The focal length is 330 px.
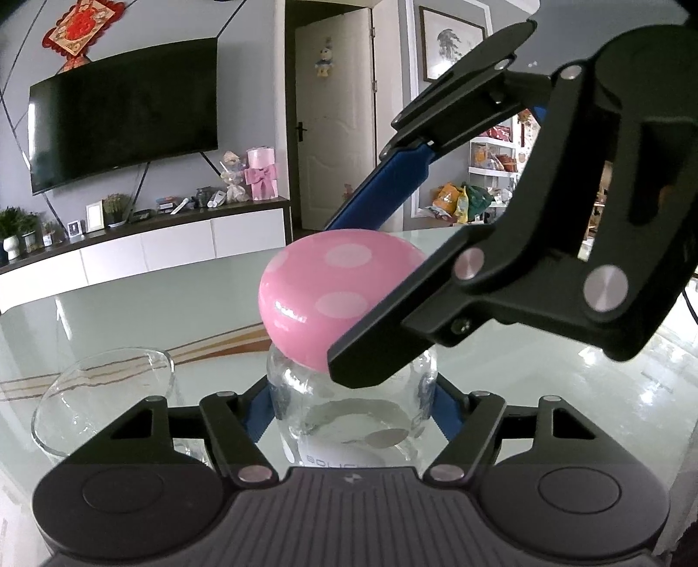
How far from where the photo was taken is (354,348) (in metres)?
0.085

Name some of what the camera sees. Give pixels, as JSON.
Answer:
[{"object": "red paper ornament", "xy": [83, 26]}, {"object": "white panelled door", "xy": [333, 122]}, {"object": "wall-mounted television", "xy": [122, 109]}, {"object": "low white media cabinet", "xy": [174, 248]}, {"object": "table", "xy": [545, 374]}]

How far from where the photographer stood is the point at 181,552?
0.126ft
